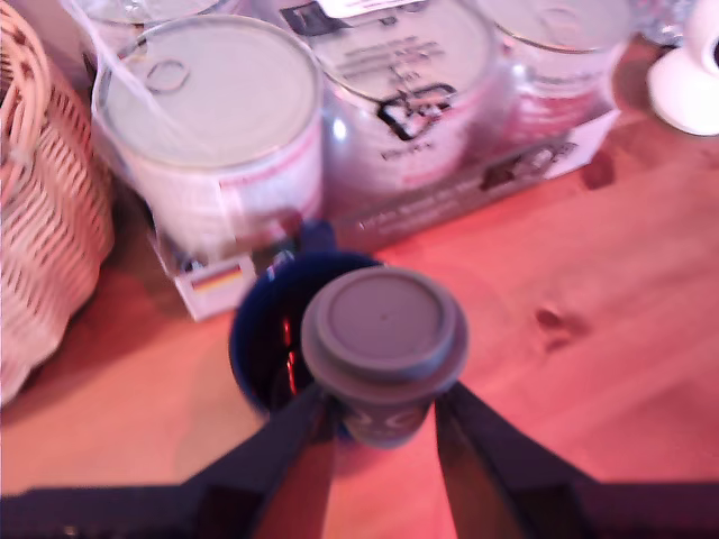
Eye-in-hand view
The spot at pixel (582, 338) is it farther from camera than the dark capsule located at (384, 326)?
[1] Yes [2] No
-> 1
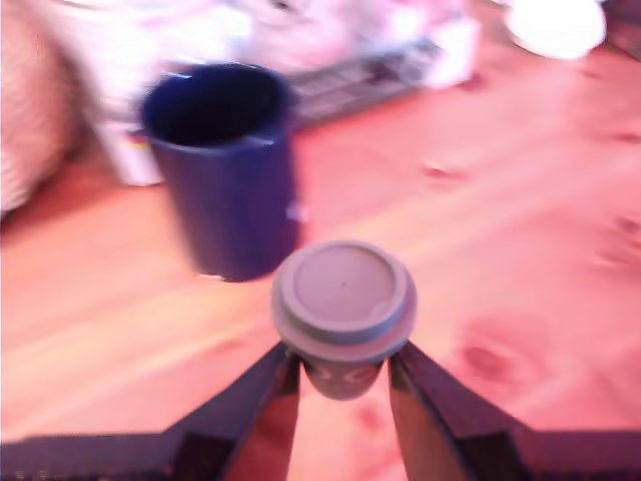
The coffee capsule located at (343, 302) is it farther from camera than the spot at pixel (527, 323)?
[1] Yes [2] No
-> 2
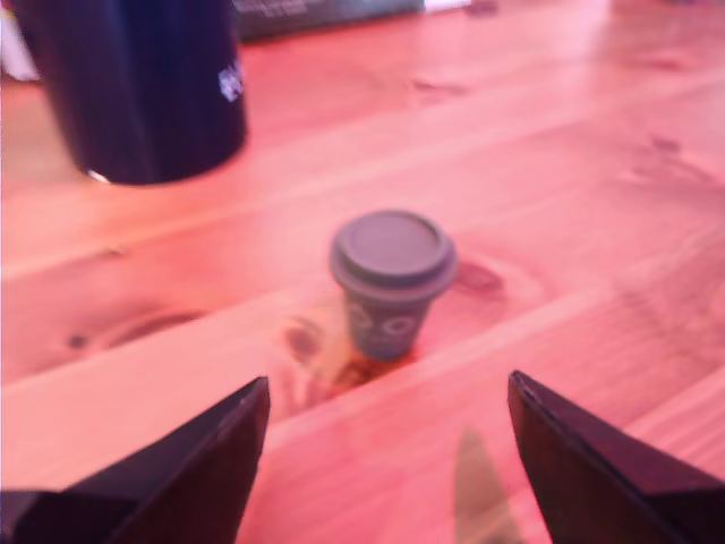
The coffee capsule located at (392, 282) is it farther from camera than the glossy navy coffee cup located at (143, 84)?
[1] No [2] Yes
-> 1
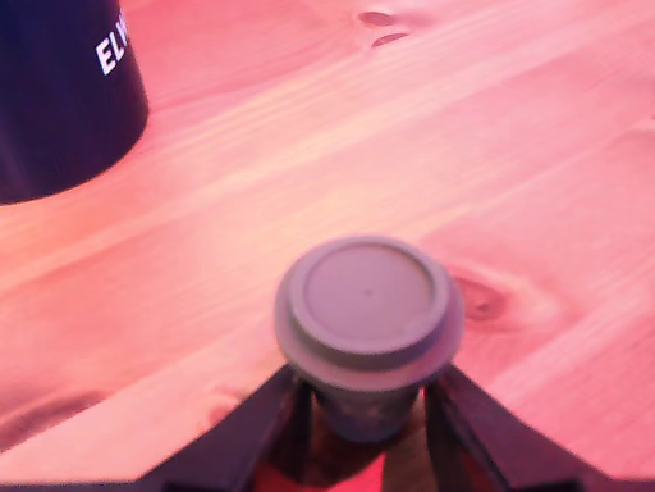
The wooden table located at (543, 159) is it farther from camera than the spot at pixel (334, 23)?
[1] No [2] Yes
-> 1
